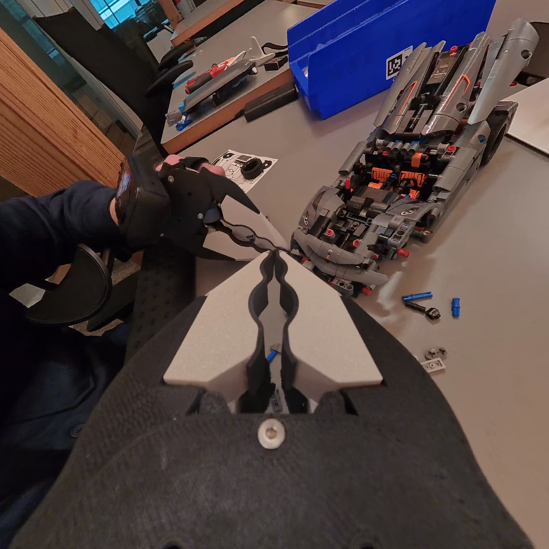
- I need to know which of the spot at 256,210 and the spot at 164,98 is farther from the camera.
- The spot at 164,98
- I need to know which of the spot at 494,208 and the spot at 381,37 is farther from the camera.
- The spot at 381,37
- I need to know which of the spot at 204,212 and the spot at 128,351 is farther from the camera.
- The spot at 128,351
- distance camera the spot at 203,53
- 1108 mm
